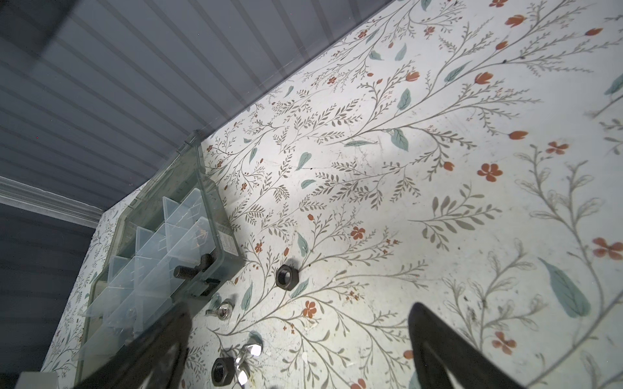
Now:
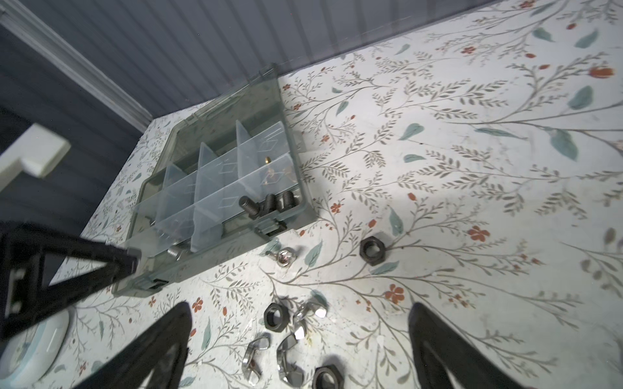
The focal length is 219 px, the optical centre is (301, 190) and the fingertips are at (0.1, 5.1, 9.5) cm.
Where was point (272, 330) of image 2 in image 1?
[220, 385]
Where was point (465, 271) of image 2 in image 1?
[353, 269]
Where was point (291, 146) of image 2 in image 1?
[208, 207]
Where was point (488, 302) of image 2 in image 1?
[372, 289]
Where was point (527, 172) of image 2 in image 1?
[381, 170]
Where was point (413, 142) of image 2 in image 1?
[305, 169]
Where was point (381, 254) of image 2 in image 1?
[294, 277]
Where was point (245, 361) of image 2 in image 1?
out of view
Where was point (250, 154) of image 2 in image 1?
[181, 223]
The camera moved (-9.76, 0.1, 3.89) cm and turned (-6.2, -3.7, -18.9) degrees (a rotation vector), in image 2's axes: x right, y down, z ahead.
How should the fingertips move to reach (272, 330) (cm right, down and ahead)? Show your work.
In image 1: (220, 385)
Lens distortion: small
With the camera's turn undone = (220, 385) rotated by (6.2, 3.7, 18.9) degrees = (192, 312)
Disparity in x = 192 - 272 = -80 px
Pixels from centre = 192 - 301 = -109 px
Depth = (focal length * move right - pixels from centre * move ahead) / disparity = (219 * (-9.76) - (-109) * 3.89) / (-80) = (-2137.44 - (-424.01)) / (-80) = -1713.43 / (-80) = 21.4 cm
Right of the camera: about -2.9 cm
Down from the camera: about 12.7 cm
From the fingertips = (right, down, depth) - fingertips = (-2.9, 12.7, 21.4) - (0.1, 5.1, 9.5) = (-3.0, 7.6, 11.9) cm
Between the fingers? no
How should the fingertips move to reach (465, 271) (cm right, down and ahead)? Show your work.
In image 1: (353, 269)
Lens distortion: small
With the camera's turn undone = (353, 269) rotated by (6.2, 3.7, 18.9) degrees = (342, 259)
Disparity in x = 342 - 465 = -123 px
Pixels from centre = 342 - 301 = 41 px
Depth = (focal length * move right - pixels from centre * move ahead) / disparity = (219 * (-9.76) - 41 * 3.89) / (-123) = (-2137.44 - 159.49) / (-123) = -2296.93 / (-123) = 18.7 cm
Right of the camera: about 14.1 cm
Down from the camera: about 6.5 cm
From the fingertips = (right, down, depth) - fingertips = (14.1, 6.5, 18.7) - (0.1, 5.1, 9.5) = (14.0, 1.4, 9.2) cm
Between the fingers? no
